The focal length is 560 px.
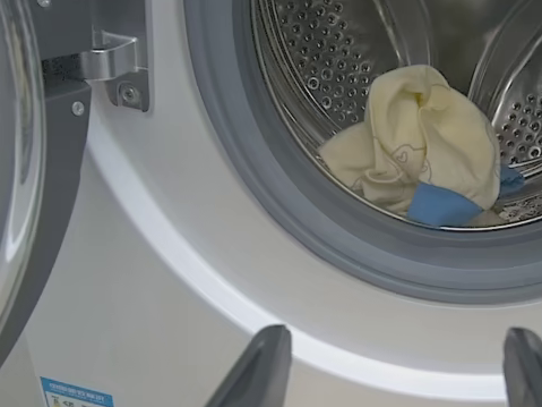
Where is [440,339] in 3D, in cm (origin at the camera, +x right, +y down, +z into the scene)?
(12.2, 9.9, 37.9)

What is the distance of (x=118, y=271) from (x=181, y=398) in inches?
4.97

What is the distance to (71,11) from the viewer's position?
0.968 feet

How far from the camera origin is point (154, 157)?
375 mm

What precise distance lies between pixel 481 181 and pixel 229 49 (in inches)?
8.29

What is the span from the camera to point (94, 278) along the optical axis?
42.1 cm

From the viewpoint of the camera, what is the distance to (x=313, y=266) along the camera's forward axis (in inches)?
15.07

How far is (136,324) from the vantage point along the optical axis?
1.418 ft

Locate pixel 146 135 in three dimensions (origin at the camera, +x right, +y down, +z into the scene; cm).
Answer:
(-7.4, -4.1, 37.0)

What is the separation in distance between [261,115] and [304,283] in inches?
4.73

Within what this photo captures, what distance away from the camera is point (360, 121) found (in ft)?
1.51

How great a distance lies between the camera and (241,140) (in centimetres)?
35.1

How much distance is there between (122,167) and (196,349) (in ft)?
0.47

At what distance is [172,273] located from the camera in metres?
0.40

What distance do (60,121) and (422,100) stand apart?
247 mm

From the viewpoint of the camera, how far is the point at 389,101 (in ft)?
1.33

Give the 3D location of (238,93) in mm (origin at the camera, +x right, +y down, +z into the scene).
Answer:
(-17, -63, 339)

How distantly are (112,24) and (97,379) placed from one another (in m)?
0.29
